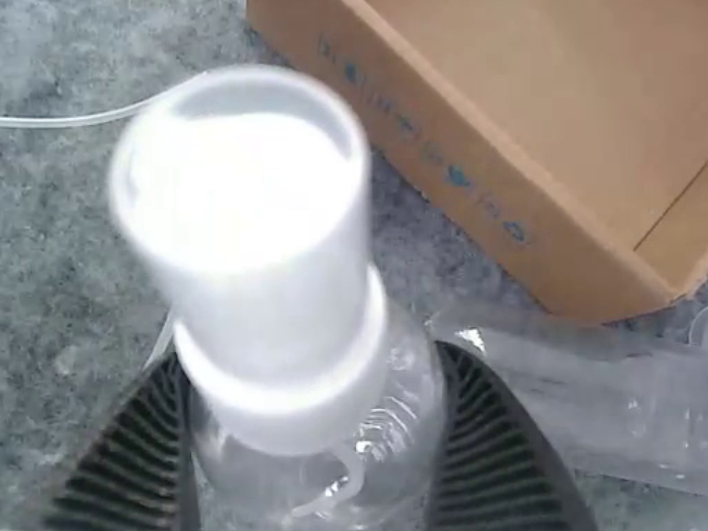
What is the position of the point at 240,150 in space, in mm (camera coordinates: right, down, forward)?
(-13, -13, 71)

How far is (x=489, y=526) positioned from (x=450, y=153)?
115 millimetres

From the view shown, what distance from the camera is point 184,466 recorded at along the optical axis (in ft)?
0.318

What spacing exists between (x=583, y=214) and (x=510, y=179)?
0.020 metres

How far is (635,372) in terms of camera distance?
20.6 cm

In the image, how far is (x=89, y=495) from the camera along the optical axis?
0.279 ft

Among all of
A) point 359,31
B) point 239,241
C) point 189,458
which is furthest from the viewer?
point 359,31

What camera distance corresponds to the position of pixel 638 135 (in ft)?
0.768

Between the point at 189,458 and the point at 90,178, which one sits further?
the point at 90,178

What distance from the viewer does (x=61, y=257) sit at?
0.648 ft

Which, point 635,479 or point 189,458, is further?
point 635,479

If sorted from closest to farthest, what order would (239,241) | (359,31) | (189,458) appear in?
(239,241), (189,458), (359,31)

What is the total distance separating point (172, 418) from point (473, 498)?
5.0 centimetres

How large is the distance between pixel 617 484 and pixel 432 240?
3.74 inches

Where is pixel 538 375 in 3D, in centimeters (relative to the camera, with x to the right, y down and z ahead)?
(5.8, 3.5, 20.4)

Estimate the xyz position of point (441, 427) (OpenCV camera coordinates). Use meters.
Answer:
(0.015, 0.028, 0.110)

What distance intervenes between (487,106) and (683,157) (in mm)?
74

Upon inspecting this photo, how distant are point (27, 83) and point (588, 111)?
199 mm

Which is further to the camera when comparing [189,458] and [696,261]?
[696,261]

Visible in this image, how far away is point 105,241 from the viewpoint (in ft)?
0.656

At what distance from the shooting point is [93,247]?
19.9cm

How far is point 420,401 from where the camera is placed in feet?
0.359

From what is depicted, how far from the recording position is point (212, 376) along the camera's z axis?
0.302ft
